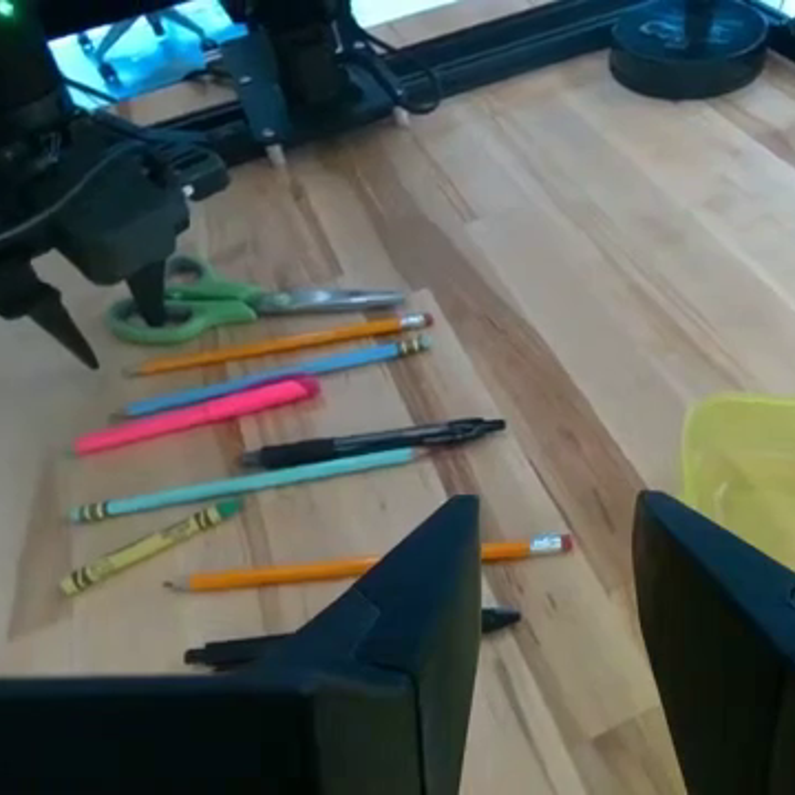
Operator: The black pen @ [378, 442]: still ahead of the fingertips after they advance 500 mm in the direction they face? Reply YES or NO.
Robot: NO
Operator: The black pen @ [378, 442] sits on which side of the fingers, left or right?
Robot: left
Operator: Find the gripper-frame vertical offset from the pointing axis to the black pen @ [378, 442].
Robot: down by 93 mm
